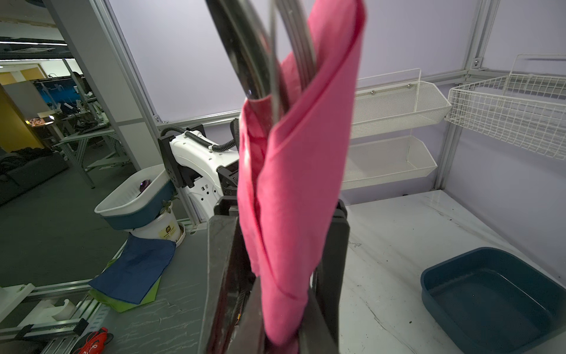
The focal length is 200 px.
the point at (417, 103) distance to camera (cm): 63
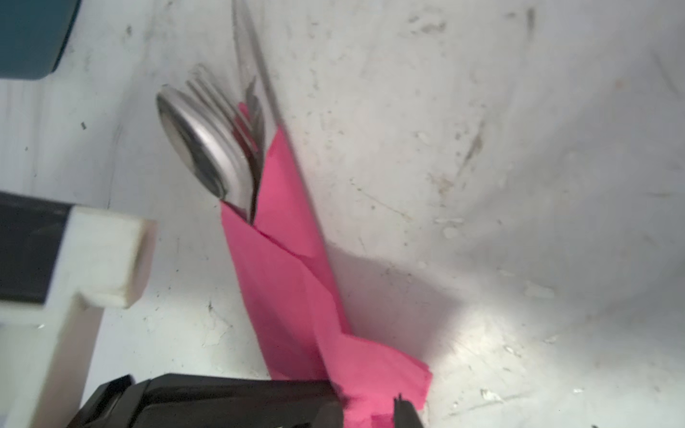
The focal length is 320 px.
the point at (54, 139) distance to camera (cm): 32
